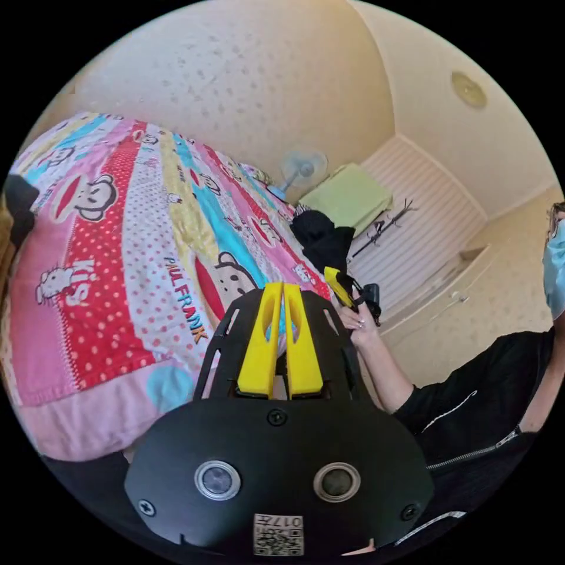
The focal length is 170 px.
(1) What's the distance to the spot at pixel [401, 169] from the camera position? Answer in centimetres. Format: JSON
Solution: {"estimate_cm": 193.5}
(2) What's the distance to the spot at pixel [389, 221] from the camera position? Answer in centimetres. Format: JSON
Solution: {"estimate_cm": 216.7}
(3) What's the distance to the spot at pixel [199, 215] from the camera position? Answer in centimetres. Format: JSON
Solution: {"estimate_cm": 46.6}
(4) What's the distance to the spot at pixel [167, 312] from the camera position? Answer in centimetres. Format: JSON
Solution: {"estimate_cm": 23.3}
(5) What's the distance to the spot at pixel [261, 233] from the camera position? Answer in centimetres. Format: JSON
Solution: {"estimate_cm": 72.5}
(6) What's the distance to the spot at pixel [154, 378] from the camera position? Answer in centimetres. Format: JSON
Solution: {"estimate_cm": 16.4}
